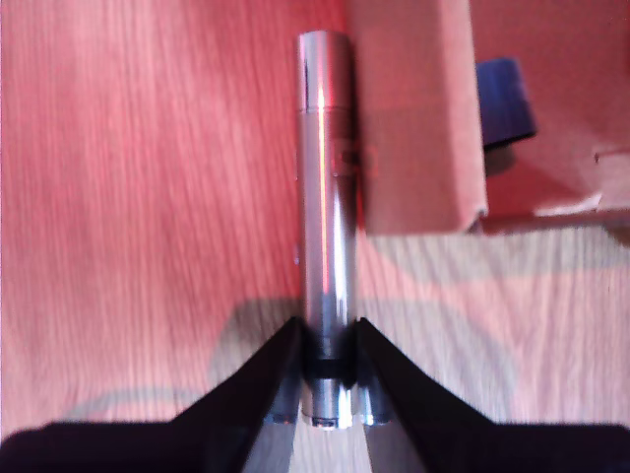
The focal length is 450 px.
<question>Verify: pixel 111,401 has smaller depth from the camera than pixel 538,260. Yes or no?</question>
<answer>yes</answer>
<question>How far do you reckon pixel 58,376 is from pixel 538,260 (mm)?</question>
<answer>154 millimeters</answer>
<question>Say the depth of pixel 166,275. Answer in mm.</question>
<answer>133 millimeters</answer>
<question>Estimate the distance from the camera to pixel 58,376. Answer in mm.</question>
<answer>128 millimeters</answer>
<question>Camera distance of pixel 373,203 (mm)?</question>
<answer>123 millimeters</answer>
